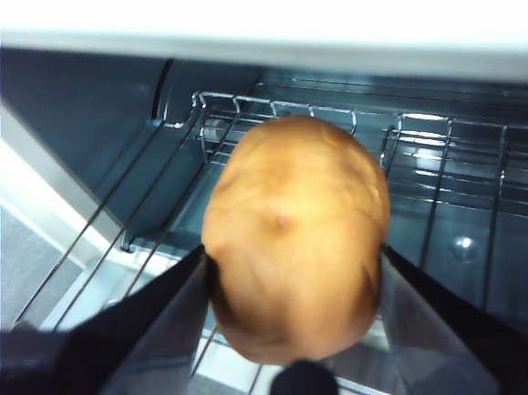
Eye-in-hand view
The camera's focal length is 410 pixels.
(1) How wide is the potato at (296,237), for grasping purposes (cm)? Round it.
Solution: Around 5 cm, I'd say.
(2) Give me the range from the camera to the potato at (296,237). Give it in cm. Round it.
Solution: 11 cm.
